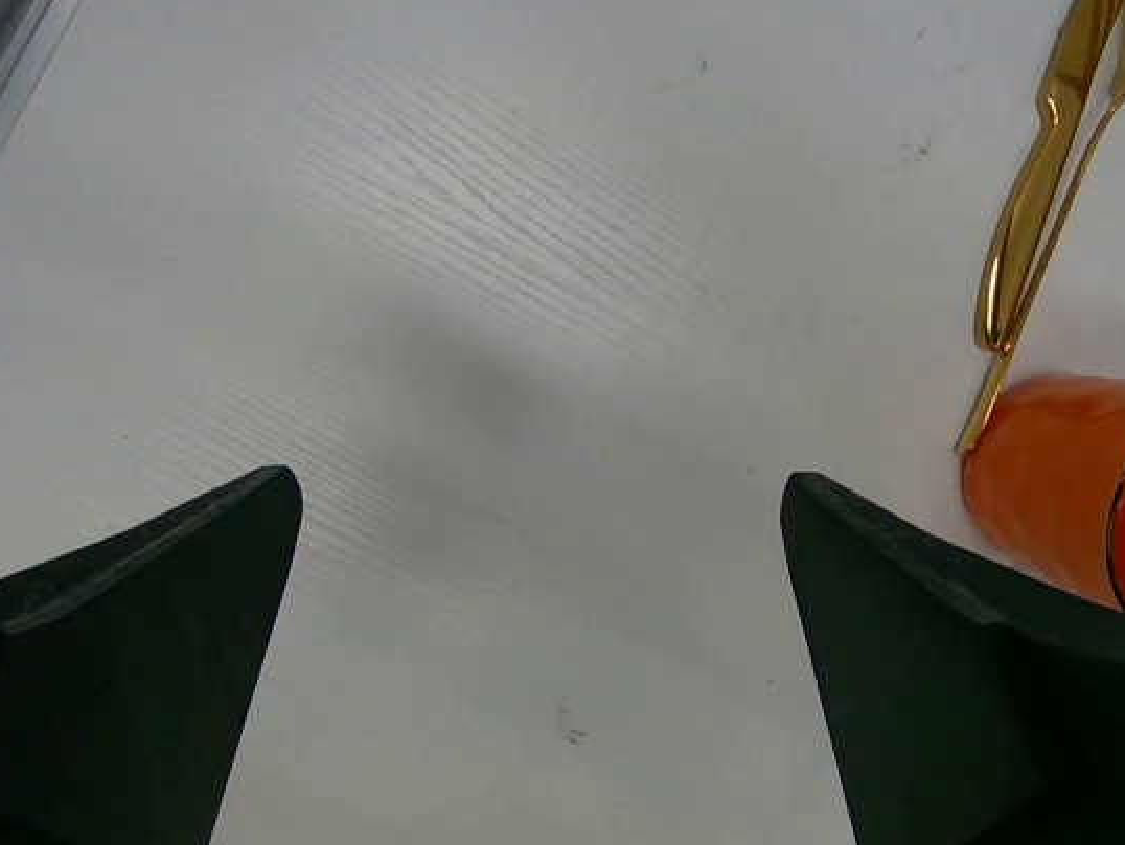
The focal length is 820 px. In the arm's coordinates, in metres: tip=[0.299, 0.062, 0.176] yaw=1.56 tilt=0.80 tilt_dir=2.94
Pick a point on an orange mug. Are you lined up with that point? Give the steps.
Orange mug: at (1107, 484)
Going straight down, the gripper lands at: (477, 393)
Gap right in the image: about 0.202 m
Gap up in the image: about -0.026 m
Image right, in the arm's axes = (cos(yaw), sin(yaw)) = (cos(1.56), sin(1.56)) = (0.011, 1.000)
Image up, in the arm's axes = (-sin(yaw), cos(yaw)) = (-1.000, 0.011)
Move = gap right * image right + gap up * image up = 0.202 * (0.011, 1.000) + (-0.026) * (-1.000, 0.011) = (0.028, 0.202) m
Target = tip + move = (0.299, 0.062) + (0.028, 0.202) = (0.327, 0.264) m
Length of the move = sqrt(0.028^2 + 0.202^2) = 0.204 m
Lined up (within 0.02 m)? 0.204 >= 0.02, so no
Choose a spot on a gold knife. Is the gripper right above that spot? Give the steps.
Gold knife: at (1065, 90)
Going straight down, the gripper lands at: (477, 393)
Gap right in the image: about 0.235 m
Gap up in the image: about 0.120 m
Image right, in the arm's axes = (cos(yaw), sin(yaw)) = (cos(1.56), sin(1.56)) = (0.011, 1.000)
Image up, in the arm's axes = (-sin(yaw), cos(yaw)) = (-1.000, 0.011)
Move = gap right * image right + gap up * image up = 0.235 * (0.011, 1.000) + 0.120 * (-1.000, 0.011) = (-0.117, 0.236) m
Target = tip + move = (0.299, 0.062) + (-0.117, 0.236) = (0.182, 0.298) m
Length of the move = sqrt((-0.117)^2 + 0.236^2) = 0.263 m
Lined up (within 0.02 m)? 0.263 >= 0.02, so no
